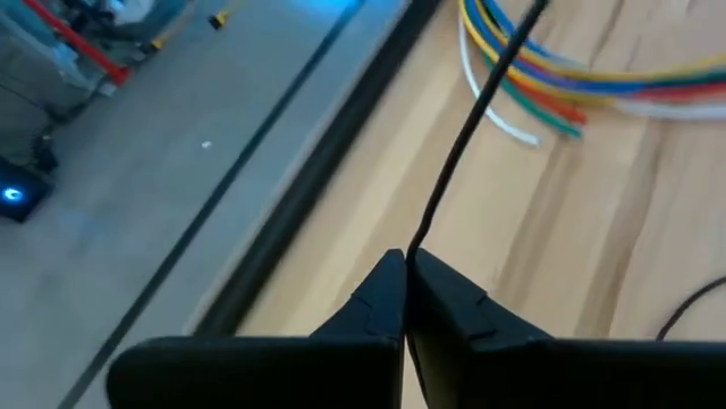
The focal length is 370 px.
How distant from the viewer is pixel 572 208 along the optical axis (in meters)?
0.212

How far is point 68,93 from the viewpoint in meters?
2.505

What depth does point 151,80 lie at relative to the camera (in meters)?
2.237

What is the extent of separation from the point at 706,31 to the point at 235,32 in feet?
7.709

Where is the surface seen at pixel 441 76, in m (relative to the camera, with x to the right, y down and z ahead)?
(0.061, -0.106, 0.296)

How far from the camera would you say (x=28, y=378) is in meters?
1.399

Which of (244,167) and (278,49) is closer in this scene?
(244,167)

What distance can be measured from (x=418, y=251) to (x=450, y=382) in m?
0.042

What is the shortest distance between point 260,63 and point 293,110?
0.480 metres

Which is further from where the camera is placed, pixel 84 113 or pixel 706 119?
pixel 84 113

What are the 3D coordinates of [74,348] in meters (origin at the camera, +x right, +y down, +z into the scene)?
(-1.124, 0.538, 1.397)

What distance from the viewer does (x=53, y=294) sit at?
62.35 inches

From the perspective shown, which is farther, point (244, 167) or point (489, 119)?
point (244, 167)

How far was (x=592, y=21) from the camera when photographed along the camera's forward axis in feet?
0.890

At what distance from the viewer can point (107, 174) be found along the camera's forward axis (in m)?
1.898

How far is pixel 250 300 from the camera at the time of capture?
25.1cm

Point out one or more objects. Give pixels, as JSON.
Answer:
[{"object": "strand", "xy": [454, 149]}, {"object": "cord", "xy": [416, 241]}]

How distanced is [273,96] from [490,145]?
164.5cm
